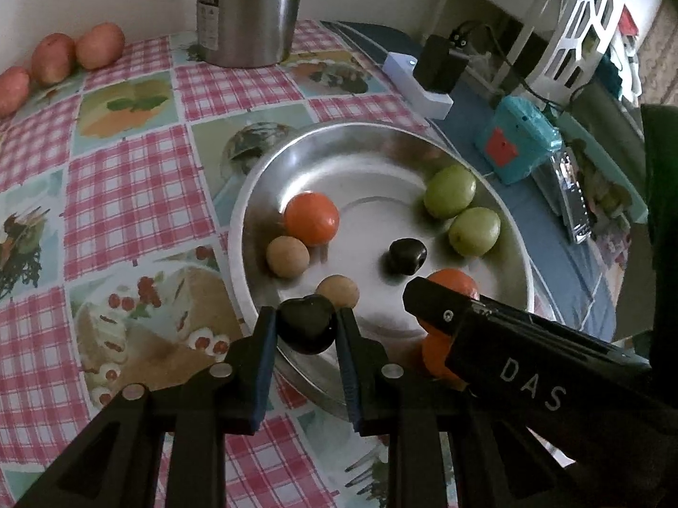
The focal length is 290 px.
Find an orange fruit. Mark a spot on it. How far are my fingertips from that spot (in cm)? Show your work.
Where the fingertips would meet: pixel (302, 314), depth: about 13.1 cm
Orange fruit: pixel (312, 217), depth: about 17.9 cm
Ahead = object depth - fingertip depth = 17.9 - 13.1 = 4.8 cm
Right of the fingertips: about 0.6 cm
Down from the fingertips: about -4.7 cm
Distance = sqrt(ahead^2 + right^2 + down^2) = sqrt(4.8^2 + 0.6^2 + (-4.7)^2) = 6.7 cm
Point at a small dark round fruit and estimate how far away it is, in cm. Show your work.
Location: (407, 254)
Edges: (404, 275), (409, 237)
Size in the image = sqrt((409 - 404)^2 + (275 - 237)^2) = 38 px
Real size: about 2.6 cm
Distance from the camera = focal length * real size / size in the image = 290 * 2.6 / 38 = 19.8 cm
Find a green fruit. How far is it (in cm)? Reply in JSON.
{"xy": [449, 194], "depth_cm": 21.1}
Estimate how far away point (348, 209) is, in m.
0.222
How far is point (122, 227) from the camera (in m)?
0.184
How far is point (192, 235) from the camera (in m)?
0.191
